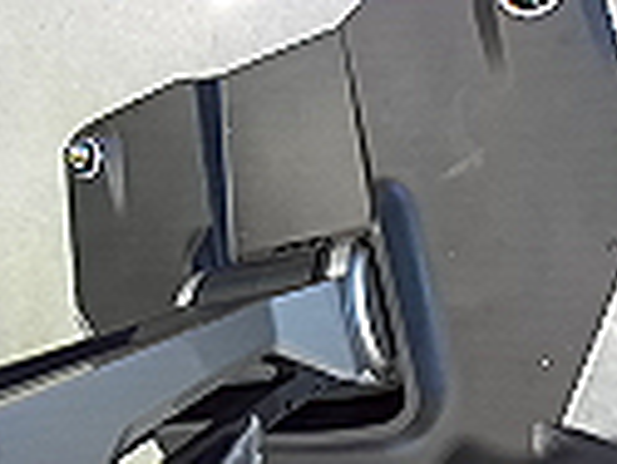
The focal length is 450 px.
Camera-to-surface at (7, 96) range?
1) 3.999 metres
2) 1.044 metres
3) 7.825 metres
4) 2.043 metres
2
Which is farther from the spot the photo was taken from, the surface at (66, 41) or the surface at (273, 338)?
1) the surface at (66, 41)
2) the surface at (273, 338)
1
Is the distance from the camera to the surface at (426, 86) greater than the distance to the surface at (599, 125)?
1) No
2) Yes
2
Which is the far one, the surface at (91, 397) or the surface at (303, 264)?
1) the surface at (303, 264)
2) the surface at (91, 397)
1
